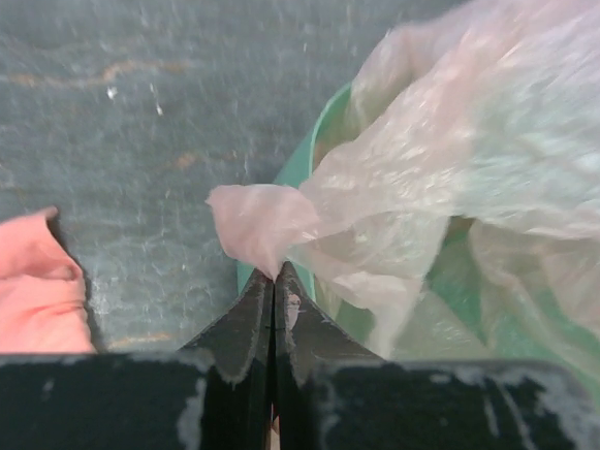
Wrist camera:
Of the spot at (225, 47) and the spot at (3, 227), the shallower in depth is the spot at (3, 227).
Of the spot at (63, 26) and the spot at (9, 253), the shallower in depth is the spot at (9, 253).
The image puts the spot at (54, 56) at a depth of 411 millimeters.
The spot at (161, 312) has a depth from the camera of 405 millimeters.
